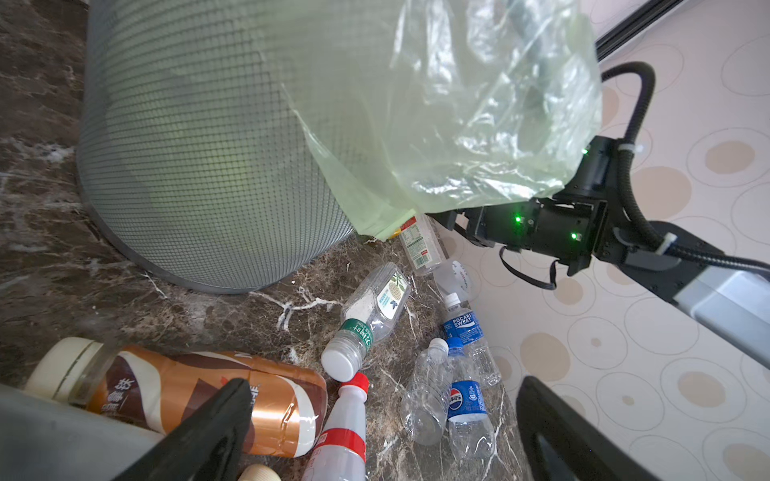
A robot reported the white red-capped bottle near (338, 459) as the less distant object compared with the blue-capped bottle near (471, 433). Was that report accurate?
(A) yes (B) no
(A) yes

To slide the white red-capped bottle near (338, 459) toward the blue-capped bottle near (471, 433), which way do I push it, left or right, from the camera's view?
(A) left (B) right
(B) right

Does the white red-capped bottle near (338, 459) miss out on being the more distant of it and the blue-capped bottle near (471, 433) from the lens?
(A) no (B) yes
(B) yes

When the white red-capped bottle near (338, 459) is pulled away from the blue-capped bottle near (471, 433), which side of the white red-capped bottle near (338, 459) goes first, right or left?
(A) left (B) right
(A) left

